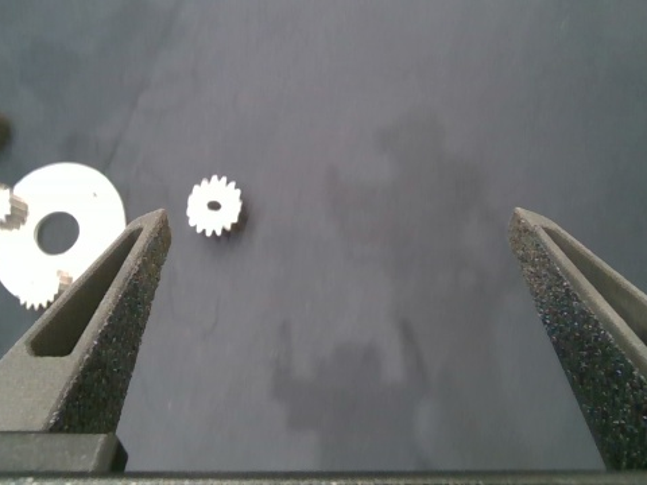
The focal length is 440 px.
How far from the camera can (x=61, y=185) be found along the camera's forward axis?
422 mm

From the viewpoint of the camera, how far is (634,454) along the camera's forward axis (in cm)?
7.9

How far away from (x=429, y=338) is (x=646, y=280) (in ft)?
0.625

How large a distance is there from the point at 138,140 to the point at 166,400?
0.256 metres

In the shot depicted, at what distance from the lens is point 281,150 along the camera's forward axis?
42.6 centimetres

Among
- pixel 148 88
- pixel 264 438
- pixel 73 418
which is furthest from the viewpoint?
pixel 148 88

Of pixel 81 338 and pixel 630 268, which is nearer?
pixel 81 338

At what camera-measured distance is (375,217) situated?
0.409 metres

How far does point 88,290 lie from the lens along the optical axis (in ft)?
0.294

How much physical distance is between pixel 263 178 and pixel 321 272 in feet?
0.353

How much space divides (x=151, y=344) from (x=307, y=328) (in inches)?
5.77

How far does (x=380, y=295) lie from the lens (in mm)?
395

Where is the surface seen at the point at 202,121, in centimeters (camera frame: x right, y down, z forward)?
(-12.2, -12.2, 43.6)

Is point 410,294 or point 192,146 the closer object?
point 410,294

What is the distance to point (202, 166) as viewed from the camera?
1.400 feet

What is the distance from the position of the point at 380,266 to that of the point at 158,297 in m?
0.210

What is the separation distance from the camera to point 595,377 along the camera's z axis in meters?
0.090

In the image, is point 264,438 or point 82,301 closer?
point 82,301

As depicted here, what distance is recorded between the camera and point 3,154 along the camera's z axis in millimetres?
441

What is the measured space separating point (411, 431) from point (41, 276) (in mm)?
356

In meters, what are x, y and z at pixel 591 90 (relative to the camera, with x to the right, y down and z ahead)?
(0.250, -0.142, 0.422)

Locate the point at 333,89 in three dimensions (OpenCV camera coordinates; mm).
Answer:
(9, -152, 435)

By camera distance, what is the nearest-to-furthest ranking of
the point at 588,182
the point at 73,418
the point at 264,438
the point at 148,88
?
the point at 73,418, the point at 264,438, the point at 588,182, the point at 148,88
